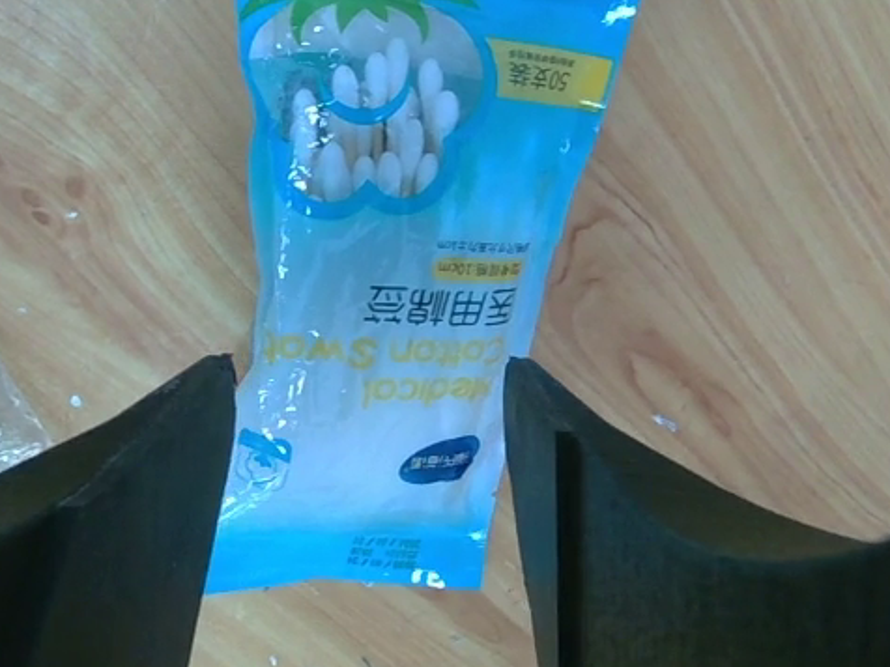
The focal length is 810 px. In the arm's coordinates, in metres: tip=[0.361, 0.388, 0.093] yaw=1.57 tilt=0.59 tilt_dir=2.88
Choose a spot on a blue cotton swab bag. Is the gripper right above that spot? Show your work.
Blue cotton swab bag: at (417, 238)
Where the gripper would land: (342, 295)
Gap right in the picture ~ 0.018 m
Gap up in the picture ~ 0.013 m
Picture right, in the arm's axes = (cos(yaw), sin(yaw)) = (cos(1.57), sin(1.57)) = (0.001, 1.000)
Picture up, in the arm's axes = (-sin(yaw), cos(yaw)) = (-1.000, 0.001)
Move = gap right * picture right + gap up * picture up = 0.018 * (0.001, 1.000) + 0.013 * (-1.000, 0.001) = (-0.013, 0.018) m
New position = tip + move = (0.361, 0.388) + (-0.013, 0.018) = (0.348, 0.406) m
Distance to move = sqrt((-0.013)**2 + 0.018**2) = 0.022 m
Lined up (within 0.02 m)? 0.022 >= 0.02, so no
